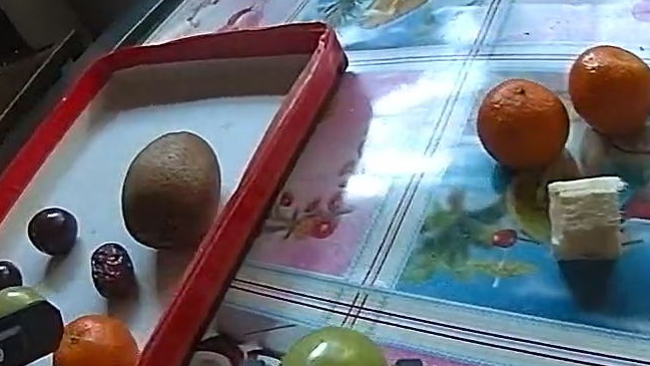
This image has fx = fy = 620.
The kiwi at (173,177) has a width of 1.7 inches.
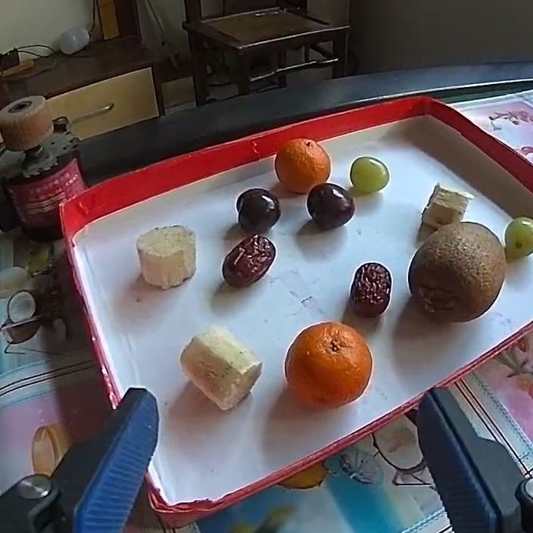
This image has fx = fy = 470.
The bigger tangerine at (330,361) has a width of 1.4 inches.
